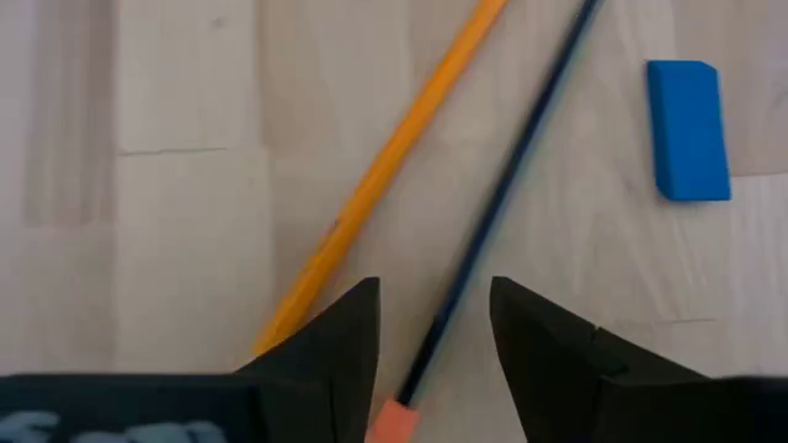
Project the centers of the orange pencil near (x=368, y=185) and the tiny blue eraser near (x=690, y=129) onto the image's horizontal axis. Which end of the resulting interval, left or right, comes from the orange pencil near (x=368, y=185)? Left.
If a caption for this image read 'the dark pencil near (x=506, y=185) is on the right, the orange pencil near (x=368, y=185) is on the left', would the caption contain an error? No.
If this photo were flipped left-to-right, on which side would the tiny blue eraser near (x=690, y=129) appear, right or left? Left.
